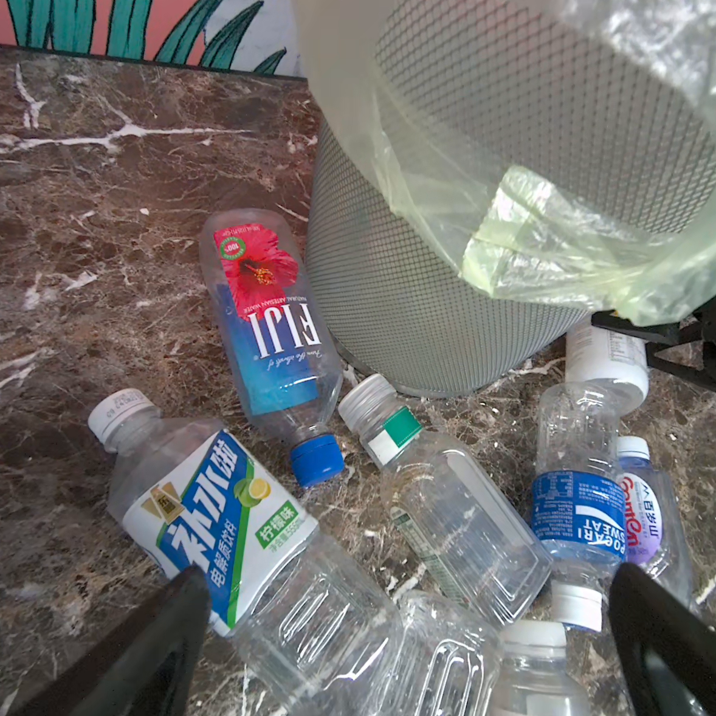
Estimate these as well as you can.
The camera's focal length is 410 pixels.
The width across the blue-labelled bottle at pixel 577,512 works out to 0.061 m.
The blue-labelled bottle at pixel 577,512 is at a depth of 0.277 m.
